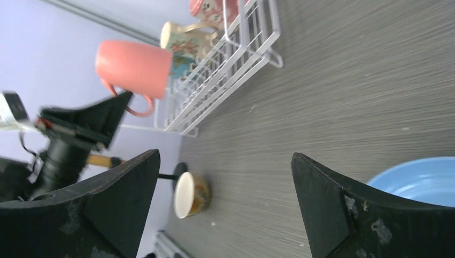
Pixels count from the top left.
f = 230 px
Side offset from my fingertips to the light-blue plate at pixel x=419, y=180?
right by 19.0 cm
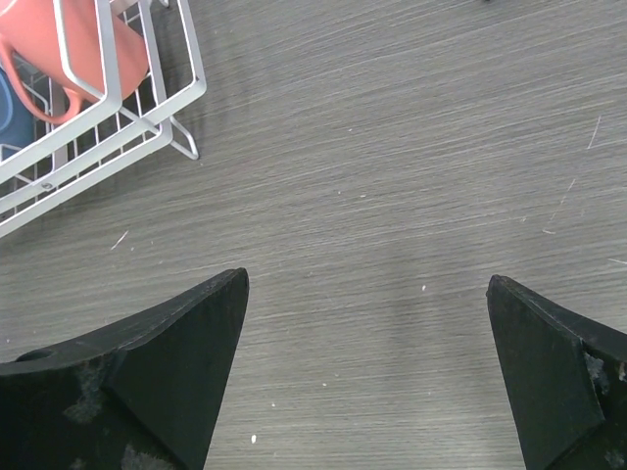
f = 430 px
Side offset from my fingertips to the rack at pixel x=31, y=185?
left by 30.1 cm
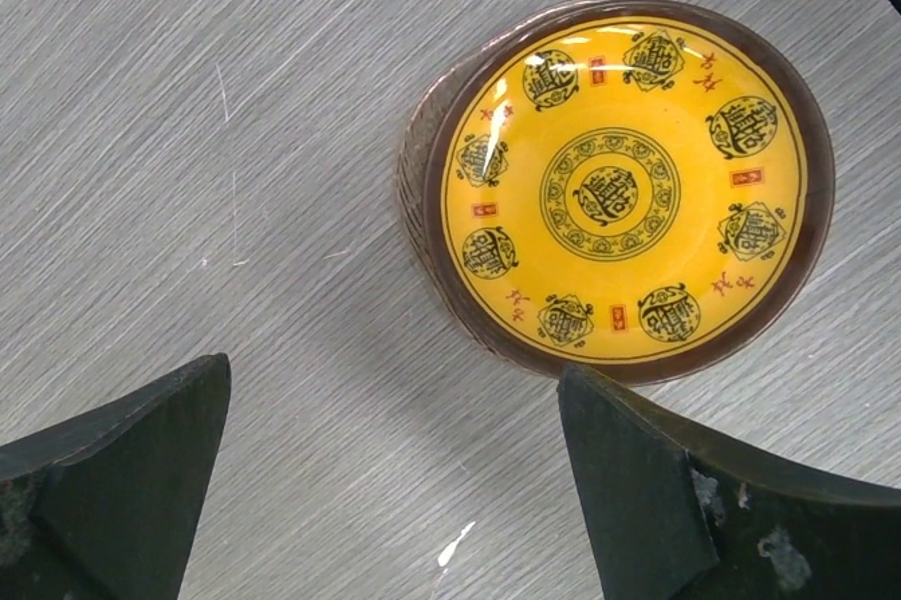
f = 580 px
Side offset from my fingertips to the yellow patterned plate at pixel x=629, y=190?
right by 9.5 cm
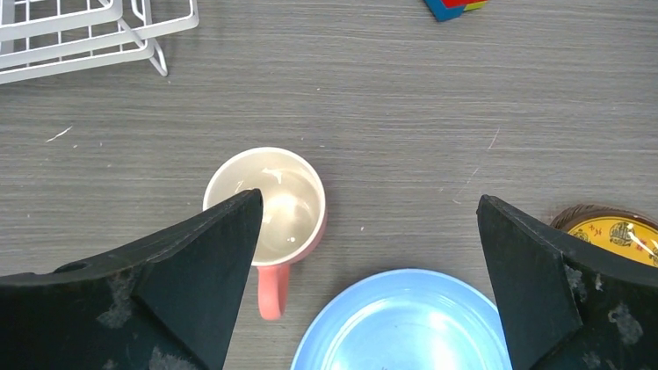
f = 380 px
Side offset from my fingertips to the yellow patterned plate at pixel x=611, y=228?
right by 23.1 cm
